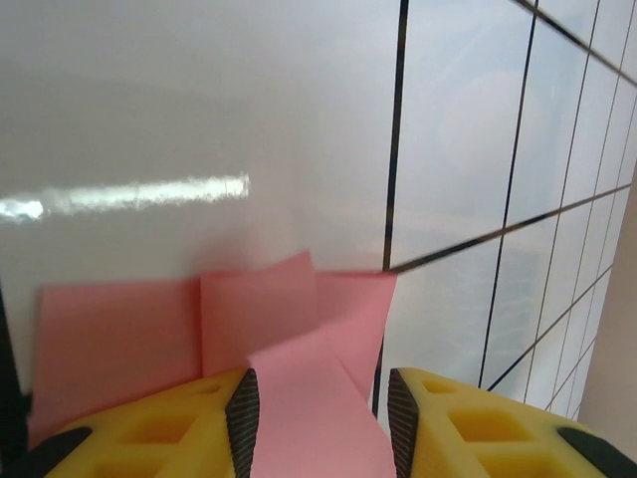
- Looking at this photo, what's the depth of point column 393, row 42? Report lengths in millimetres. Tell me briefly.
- Maybe 109 mm.
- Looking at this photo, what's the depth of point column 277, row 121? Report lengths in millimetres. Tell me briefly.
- Maybe 87 mm.
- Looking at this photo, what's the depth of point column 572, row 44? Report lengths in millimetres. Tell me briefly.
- Maybe 217 mm.
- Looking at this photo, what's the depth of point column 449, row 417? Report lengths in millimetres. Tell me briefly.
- Maybe 68 mm.
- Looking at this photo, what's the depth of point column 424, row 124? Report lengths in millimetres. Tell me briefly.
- Maybe 128 mm.
